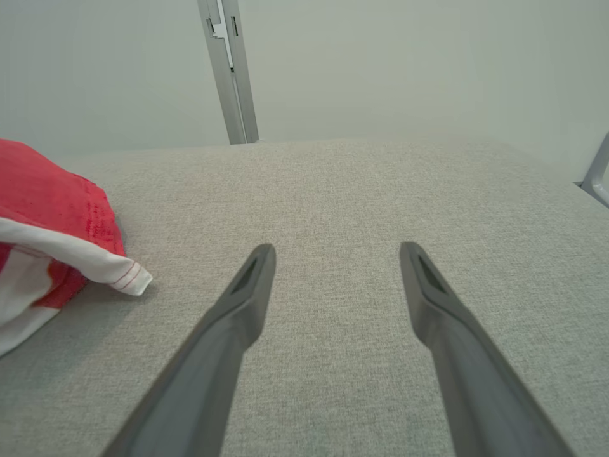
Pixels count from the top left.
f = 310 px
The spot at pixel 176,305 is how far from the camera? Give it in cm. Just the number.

21.1

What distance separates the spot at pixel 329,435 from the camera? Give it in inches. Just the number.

6.0

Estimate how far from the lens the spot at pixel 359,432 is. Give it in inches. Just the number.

6.0

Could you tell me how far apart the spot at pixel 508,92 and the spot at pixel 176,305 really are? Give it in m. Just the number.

0.727

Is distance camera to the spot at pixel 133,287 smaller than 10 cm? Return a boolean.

False

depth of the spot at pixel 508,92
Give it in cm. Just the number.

61.0

